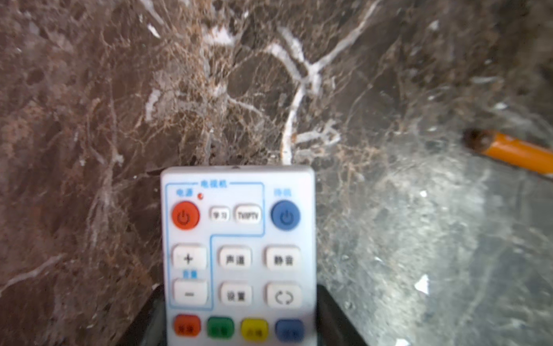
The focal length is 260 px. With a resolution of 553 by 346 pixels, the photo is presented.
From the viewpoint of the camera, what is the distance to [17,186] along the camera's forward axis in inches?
4.92

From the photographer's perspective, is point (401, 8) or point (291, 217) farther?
point (401, 8)

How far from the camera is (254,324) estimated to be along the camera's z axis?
0.085 meters

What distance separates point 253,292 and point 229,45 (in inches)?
4.08

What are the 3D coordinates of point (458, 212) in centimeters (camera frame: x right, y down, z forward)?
(8.1, 1.6, 13.5)

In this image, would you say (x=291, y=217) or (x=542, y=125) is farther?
(x=542, y=125)

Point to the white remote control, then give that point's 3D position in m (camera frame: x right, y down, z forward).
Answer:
(237, 247), at (-0.012, 0.021, 0.082)

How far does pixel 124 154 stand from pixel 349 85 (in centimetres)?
11.7

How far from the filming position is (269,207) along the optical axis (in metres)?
0.082

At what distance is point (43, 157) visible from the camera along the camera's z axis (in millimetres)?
125

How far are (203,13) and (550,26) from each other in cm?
15.9

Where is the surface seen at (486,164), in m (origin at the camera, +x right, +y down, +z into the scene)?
(0.093, -0.005, 0.134)

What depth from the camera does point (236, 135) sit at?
0.421ft

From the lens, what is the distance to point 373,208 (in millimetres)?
132

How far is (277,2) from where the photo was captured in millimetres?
125

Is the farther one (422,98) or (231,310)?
(422,98)

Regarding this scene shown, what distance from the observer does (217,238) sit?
8.1 centimetres

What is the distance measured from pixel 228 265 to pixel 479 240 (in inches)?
4.63
